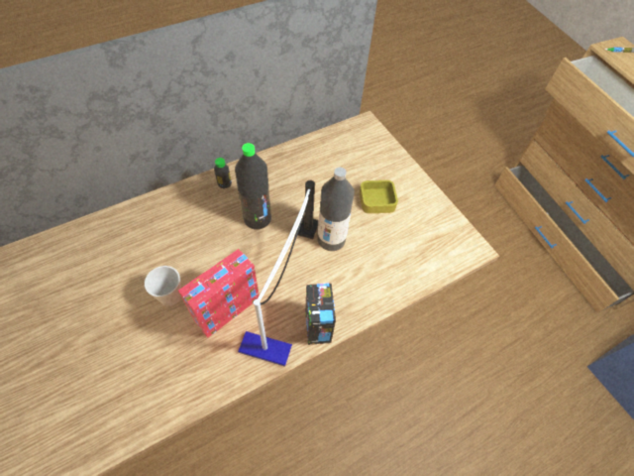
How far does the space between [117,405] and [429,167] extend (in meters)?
2.031

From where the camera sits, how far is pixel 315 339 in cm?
111.7

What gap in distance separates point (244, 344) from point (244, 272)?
0.214 meters

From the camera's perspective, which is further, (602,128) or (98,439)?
(602,128)

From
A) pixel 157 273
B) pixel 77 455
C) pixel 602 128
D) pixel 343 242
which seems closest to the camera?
pixel 77 455

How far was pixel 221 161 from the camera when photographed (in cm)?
134.4

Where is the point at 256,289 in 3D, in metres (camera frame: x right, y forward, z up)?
(-0.163, 1.154, -0.136)

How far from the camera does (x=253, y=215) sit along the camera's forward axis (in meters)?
1.276

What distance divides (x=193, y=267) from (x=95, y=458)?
0.521 metres

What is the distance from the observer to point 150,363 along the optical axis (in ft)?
3.627

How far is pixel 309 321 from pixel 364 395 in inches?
37.18

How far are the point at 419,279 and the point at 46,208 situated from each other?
3.825ft

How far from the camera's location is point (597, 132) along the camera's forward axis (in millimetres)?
1700

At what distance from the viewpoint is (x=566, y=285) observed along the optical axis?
213.2cm

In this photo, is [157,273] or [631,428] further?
[631,428]

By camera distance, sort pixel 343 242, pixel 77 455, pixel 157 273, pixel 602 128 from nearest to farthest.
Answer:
pixel 77 455
pixel 157 273
pixel 343 242
pixel 602 128

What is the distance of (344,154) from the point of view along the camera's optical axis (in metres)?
1.526

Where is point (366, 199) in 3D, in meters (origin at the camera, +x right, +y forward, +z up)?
(0.161, 1.416, 0.125)

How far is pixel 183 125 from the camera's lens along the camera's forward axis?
4.474 feet

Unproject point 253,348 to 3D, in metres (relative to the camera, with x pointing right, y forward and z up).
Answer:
(-0.166, 1.122, -0.287)

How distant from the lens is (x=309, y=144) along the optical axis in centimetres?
154.5

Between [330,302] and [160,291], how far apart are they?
0.498m
